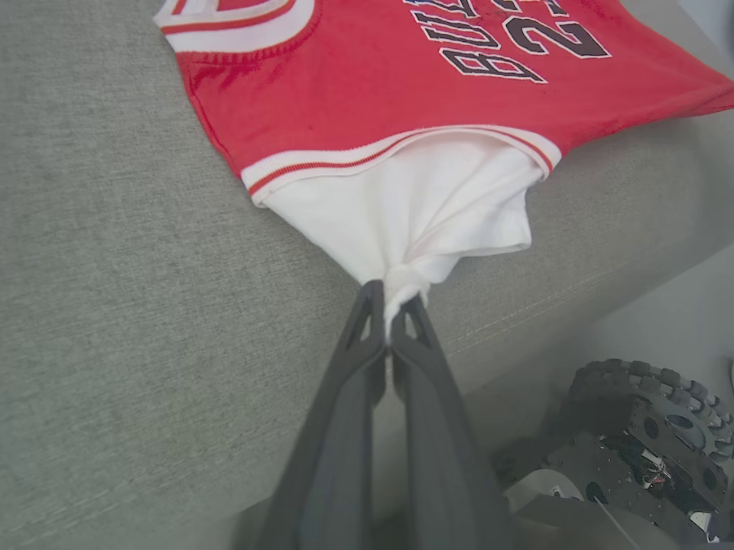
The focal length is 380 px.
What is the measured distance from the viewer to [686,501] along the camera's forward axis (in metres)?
0.487

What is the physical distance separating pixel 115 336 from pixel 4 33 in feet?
0.477

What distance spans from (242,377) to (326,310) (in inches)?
1.73

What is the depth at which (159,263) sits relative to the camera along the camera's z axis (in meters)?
0.159

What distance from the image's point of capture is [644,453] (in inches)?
19.02

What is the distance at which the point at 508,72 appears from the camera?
0.774ft

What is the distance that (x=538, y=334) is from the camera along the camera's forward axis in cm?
22.8

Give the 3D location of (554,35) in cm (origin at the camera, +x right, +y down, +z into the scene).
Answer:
(14.8, -19.0, 27.1)

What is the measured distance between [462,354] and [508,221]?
3.07 inches

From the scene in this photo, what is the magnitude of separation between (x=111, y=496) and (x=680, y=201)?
0.402 meters

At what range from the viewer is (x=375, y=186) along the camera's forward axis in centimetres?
16.5

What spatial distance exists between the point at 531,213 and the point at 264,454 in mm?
197

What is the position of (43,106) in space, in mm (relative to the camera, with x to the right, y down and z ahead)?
(-134, -70, 160)

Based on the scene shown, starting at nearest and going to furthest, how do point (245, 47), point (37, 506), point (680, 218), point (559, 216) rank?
1. point (37, 506)
2. point (245, 47)
3. point (559, 216)
4. point (680, 218)

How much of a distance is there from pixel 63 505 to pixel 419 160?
0.190 meters

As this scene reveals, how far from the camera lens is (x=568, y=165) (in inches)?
9.54

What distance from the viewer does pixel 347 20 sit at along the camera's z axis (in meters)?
0.216

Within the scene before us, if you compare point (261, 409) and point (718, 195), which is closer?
point (261, 409)

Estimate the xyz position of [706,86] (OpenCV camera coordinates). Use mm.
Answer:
(288, -161, 274)

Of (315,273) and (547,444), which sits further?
(547,444)

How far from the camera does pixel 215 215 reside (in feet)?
0.555

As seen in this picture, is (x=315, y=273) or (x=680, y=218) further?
(x=680, y=218)

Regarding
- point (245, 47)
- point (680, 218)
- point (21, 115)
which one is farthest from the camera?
point (680, 218)
